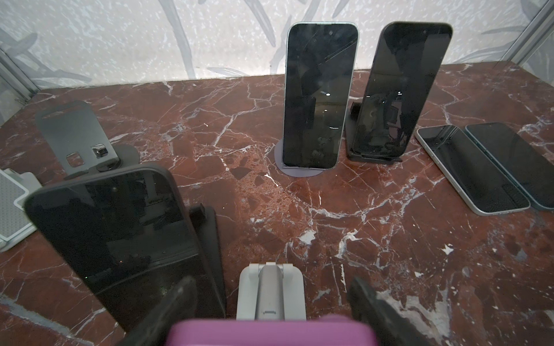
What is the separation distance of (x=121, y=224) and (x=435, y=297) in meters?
0.279

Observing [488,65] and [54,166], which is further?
[488,65]

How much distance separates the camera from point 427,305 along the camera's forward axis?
191 millimetres

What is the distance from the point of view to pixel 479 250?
0.722 ft

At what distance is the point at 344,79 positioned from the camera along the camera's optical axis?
20.9 centimetres

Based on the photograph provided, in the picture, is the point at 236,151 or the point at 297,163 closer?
the point at 297,163

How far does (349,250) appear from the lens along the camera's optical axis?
22.3 centimetres

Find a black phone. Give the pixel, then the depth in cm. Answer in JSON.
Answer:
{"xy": [114, 228], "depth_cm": 11.2}

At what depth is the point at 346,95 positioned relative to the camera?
215mm

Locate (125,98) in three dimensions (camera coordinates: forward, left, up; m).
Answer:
(0.416, 0.307, 0.152)

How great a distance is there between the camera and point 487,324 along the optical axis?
18.2 cm

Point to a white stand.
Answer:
(11,206)

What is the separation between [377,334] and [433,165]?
0.312 m

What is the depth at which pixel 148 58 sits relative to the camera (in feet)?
1.494

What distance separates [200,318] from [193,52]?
491 mm

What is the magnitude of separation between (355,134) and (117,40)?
0.525 m

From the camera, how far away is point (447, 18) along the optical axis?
43.7 centimetres

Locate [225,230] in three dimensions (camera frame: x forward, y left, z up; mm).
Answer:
(241, 54, -65)

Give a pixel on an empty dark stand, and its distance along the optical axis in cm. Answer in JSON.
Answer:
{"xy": [75, 132], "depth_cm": 24.8}

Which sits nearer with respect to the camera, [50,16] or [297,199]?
[297,199]

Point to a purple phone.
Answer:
[270,332]

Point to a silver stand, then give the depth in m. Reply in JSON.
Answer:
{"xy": [271, 293], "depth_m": 0.156}
